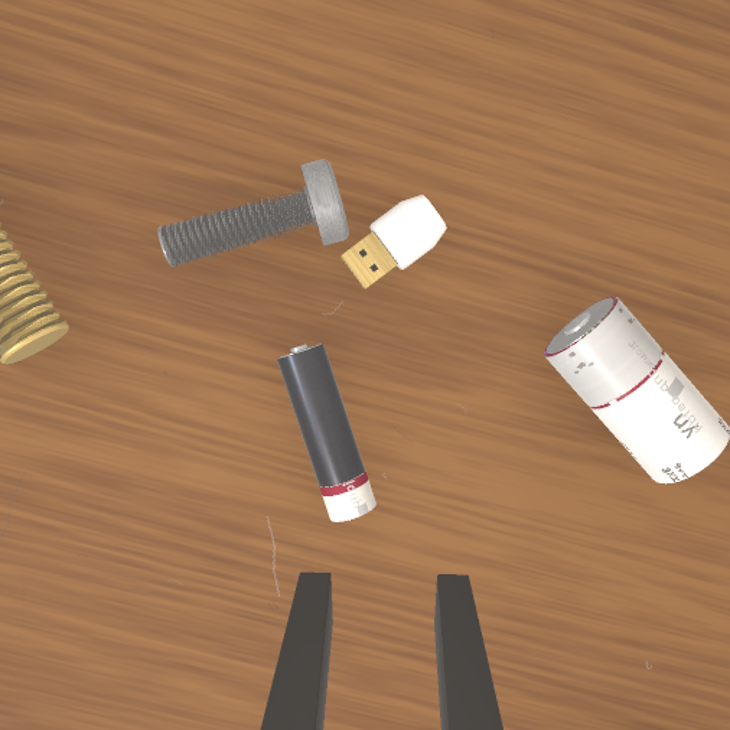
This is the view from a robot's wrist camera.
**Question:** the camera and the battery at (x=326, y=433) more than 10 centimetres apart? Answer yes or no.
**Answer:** Yes.

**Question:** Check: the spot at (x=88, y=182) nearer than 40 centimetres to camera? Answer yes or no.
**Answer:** Yes.

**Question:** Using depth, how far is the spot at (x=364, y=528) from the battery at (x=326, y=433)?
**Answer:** Approximately 3.6 centimetres.

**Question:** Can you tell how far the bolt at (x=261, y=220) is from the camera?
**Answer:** The camera is 19.1 centimetres from the bolt at (x=261, y=220).

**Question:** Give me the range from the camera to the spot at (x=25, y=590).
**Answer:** It's 21.1 centimetres away.

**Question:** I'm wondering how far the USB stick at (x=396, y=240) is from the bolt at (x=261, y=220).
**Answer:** Straight line: 3.8 centimetres.

